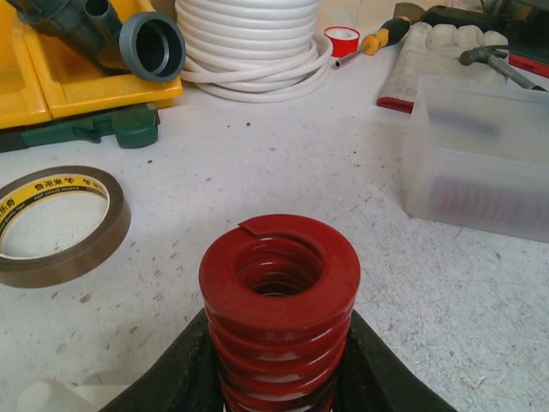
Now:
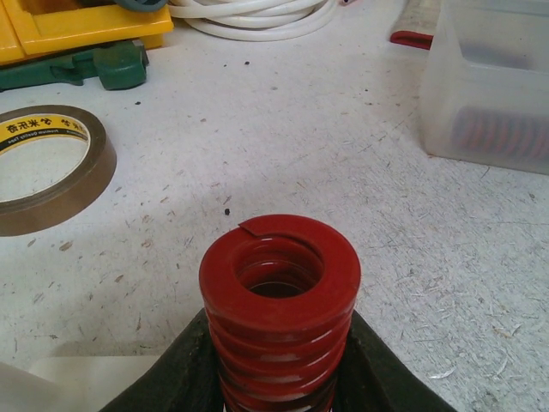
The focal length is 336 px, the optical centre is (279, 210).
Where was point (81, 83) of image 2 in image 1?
[99, 141]
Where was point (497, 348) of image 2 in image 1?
[464, 399]
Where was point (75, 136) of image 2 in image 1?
[94, 192]
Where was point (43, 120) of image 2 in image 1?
[66, 179]
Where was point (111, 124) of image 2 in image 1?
[126, 181]
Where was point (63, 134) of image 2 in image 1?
[82, 190]
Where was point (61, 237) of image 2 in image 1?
[81, 289]
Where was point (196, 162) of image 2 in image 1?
[202, 220]
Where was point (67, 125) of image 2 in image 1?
[87, 184]
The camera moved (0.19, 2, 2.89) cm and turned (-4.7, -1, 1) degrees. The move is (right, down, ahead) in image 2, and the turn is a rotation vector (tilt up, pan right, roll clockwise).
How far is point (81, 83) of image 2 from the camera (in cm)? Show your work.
Same point in image 1: (99, 141)
Lens distortion: small
Corrected for the turn = (99, 141) rotated by (4.7, 1, -1) degrees = (102, 116)
Parallax in y = 116 - 83 = 33 px
Pixels from centre = 116 - 210 = -94 px
Depth = (focal length · move down - pixels from centre · move ahead) / parallax = (336 · 2 - (-94) · 2.89) / 33 = (672 - (-271.66)) / 33 = 943.66 / 33 = 28.6 cm
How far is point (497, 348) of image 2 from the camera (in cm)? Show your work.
Same point in image 1: (464, 399)
Lens distortion: small
Corrected for the turn = (464, 399) rotated by (4.7, 1, -1) degrees = (467, 363)
Parallax in x = 467 - 497 = -30 px
Pixels from centre = 467 - 279 = 188 px
Depth = (focal length · move right - pixels from centre · move ahead) / parallax = (336 · 0.19 - 188 · 2.89) / (-30) = (63.84 - 543.32) / (-30) = -479.48 / (-30) = 16.0 cm
